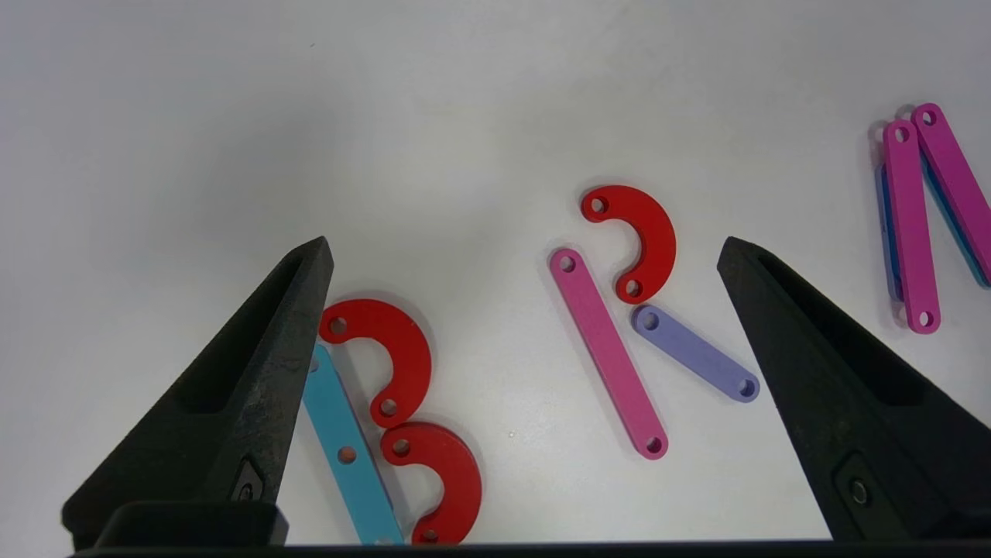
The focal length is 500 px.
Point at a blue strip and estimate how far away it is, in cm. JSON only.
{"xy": [325, 397], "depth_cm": 25.4}
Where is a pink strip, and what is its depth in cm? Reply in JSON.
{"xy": [569, 270], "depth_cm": 28.2}
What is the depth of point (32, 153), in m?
0.252
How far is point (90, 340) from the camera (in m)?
0.252
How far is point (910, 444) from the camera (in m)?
0.069
